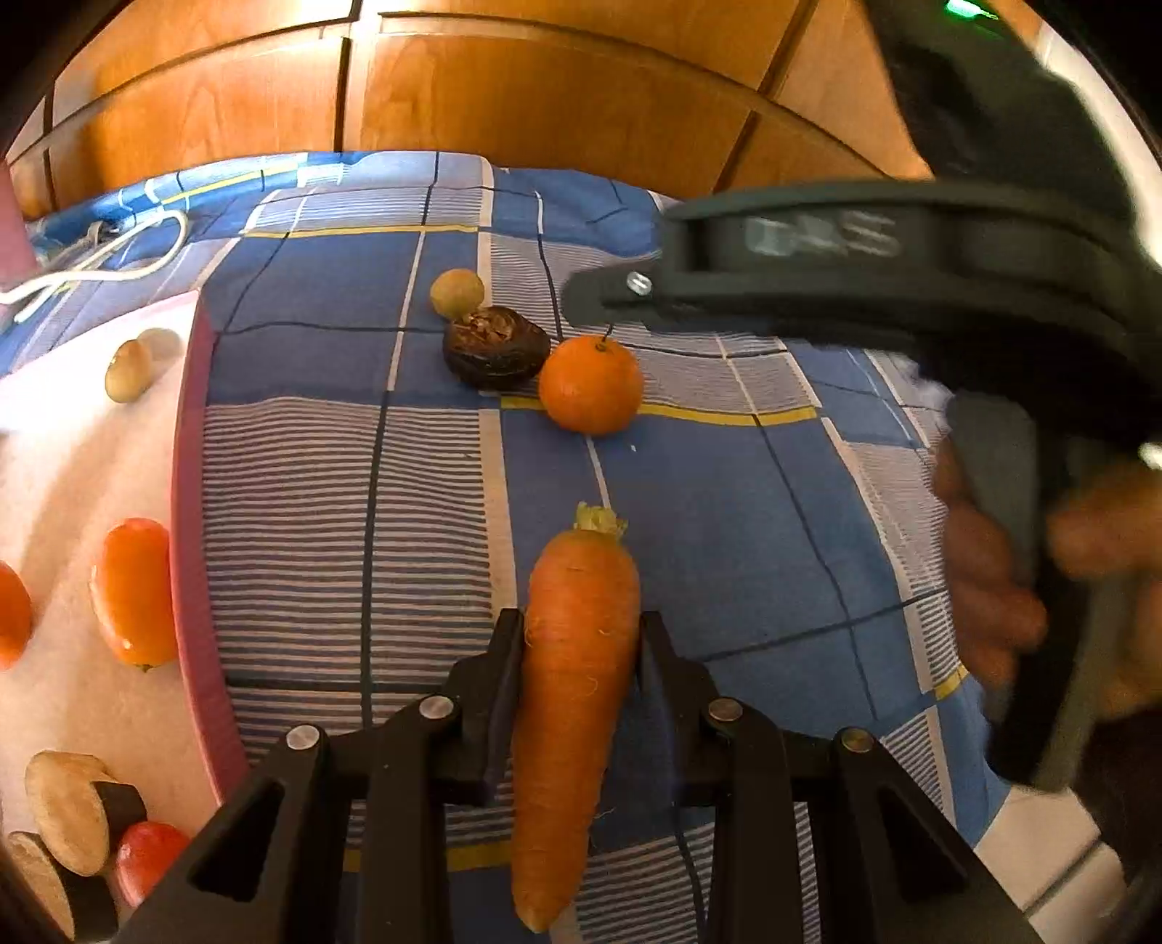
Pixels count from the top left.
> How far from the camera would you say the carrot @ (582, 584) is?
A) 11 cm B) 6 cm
A) 11 cm
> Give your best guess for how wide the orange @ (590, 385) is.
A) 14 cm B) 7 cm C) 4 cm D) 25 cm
C) 4 cm
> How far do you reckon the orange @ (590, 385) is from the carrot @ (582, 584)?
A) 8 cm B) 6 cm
A) 8 cm
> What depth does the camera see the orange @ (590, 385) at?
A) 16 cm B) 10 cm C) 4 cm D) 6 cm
A) 16 cm
